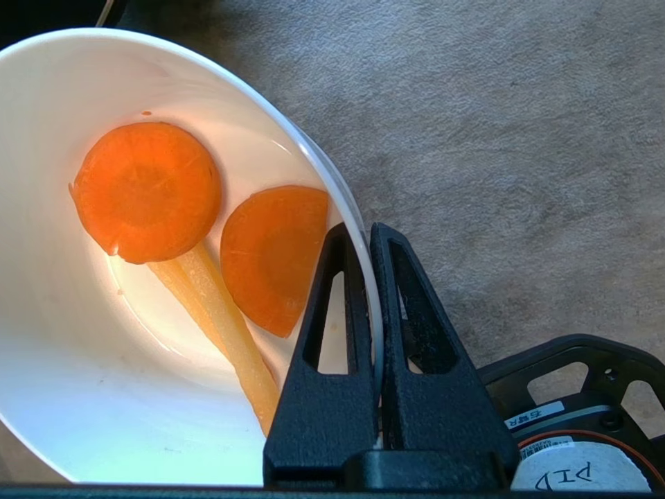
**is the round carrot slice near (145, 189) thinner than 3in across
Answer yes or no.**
yes

